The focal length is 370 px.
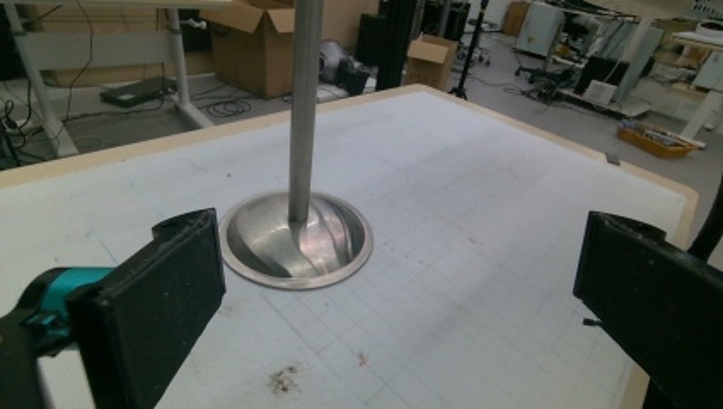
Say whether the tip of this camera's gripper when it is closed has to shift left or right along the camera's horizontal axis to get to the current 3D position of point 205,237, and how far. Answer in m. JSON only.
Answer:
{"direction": "left", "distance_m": 0.043}

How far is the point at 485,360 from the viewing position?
27.7cm

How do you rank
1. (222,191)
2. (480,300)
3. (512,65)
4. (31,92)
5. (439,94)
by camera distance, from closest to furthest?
(480,300) < (222,191) < (439,94) < (31,92) < (512,65)

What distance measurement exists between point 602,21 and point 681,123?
1175mm

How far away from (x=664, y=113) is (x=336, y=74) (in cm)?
311.9

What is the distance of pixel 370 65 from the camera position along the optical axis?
10.815 feet

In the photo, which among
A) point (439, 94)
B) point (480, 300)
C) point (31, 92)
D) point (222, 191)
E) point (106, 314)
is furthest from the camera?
point (31, 92)

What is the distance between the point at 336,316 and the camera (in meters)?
0.291

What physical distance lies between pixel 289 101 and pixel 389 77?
0.749m

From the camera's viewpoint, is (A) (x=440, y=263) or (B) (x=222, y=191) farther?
(B) (x=222, y=191)

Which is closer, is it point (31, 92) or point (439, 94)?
point (439, 94)

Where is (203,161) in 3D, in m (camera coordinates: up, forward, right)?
(0.053, 0.452, -0.193)

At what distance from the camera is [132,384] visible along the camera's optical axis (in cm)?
5.6

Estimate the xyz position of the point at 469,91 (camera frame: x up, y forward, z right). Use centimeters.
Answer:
(96.5, 314.1, 91.8)

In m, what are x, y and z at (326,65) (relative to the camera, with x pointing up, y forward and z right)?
(0.969, 2.577, -0.245)

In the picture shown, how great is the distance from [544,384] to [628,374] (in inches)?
2.97

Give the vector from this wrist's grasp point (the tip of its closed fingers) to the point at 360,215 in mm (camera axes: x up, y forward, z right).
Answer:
(-4, 285, -11)

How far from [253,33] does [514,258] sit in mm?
2195

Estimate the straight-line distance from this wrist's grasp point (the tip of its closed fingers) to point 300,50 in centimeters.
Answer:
19.6

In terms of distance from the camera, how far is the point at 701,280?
62 millimetres

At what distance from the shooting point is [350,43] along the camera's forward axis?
336.4 cm

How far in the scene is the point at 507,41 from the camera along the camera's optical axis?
470.3 centimetres

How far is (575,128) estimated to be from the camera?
2.736m

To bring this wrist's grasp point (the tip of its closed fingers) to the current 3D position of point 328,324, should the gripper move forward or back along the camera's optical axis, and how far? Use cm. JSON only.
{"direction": "forward", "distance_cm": 17.0}

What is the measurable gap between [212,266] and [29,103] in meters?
2.184

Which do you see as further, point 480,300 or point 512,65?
point 512,65

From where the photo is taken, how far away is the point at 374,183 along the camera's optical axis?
1.525 feet
